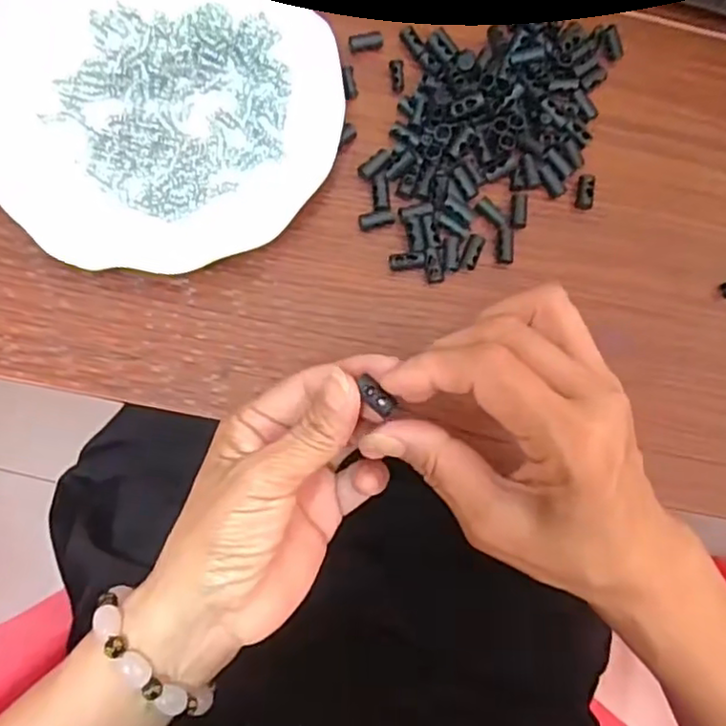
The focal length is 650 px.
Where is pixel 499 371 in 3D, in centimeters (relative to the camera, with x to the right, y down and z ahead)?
(4.7, 0.3, 22.5)

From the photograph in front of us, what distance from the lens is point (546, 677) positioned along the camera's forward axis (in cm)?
43.1

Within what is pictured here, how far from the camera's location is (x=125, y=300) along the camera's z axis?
1.109 ft

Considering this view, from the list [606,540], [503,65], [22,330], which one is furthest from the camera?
[503,65]

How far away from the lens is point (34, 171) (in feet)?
1.051

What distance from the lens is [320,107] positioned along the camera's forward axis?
33.6cm

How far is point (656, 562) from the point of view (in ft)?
0.831

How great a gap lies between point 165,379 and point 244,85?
16.2cm

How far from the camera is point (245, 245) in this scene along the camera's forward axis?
12.75 inches

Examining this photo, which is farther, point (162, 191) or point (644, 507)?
point (162, 191)

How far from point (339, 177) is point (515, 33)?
13.1 cm

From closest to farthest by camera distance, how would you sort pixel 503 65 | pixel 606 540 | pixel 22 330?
pixel 606 540 → pixel 22 330 → pixel 503 65

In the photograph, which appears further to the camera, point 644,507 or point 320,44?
point 320,44

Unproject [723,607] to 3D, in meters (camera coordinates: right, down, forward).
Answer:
(0.151, 0.102, 0.272)

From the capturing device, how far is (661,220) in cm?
38.0

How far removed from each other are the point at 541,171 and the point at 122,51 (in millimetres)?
234

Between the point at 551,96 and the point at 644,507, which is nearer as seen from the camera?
the point at 644,507

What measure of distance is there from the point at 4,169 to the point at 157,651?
23.4 cm

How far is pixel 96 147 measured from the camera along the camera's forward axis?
33.4 centimetres

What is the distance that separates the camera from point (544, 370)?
23.1cm

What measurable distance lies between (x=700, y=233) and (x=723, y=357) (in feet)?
0.242

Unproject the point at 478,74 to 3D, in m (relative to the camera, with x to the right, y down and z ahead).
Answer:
(0.064, -0.159, 0.358)

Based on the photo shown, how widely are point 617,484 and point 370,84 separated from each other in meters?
0.255
